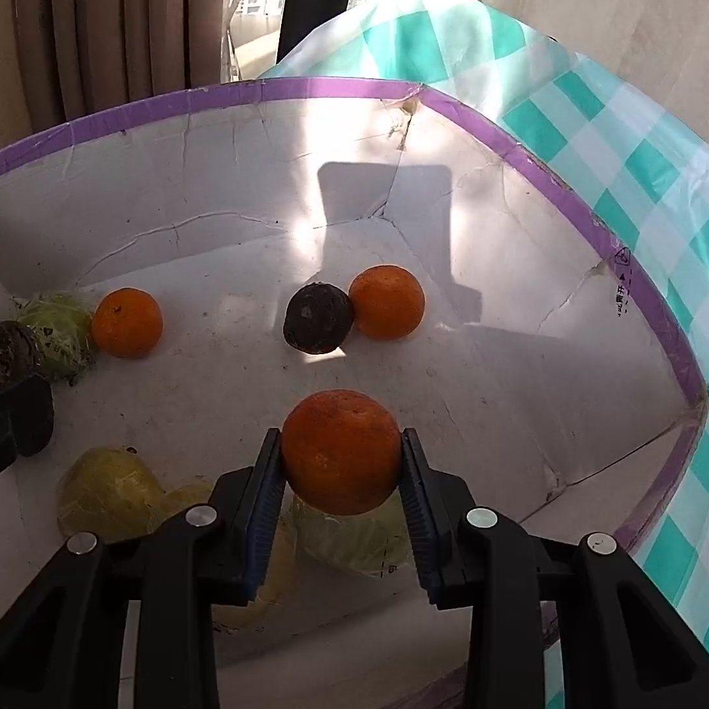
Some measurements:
Q: Would a 6 cm gap between the fingers be wide enough for the orange fruit near (340, 441)? Reply YES or NO.
A: YES.
Q: Which way across the photo must the orange fruit near (340, 441) be dragged so that it reaches the small orange near (126, 320)? Answer right or left.
A: Left.
Q: Measured from the small orange near (126, 320), is the orange fruit near (340, 441) up or down in the camera frame?
A: Down.
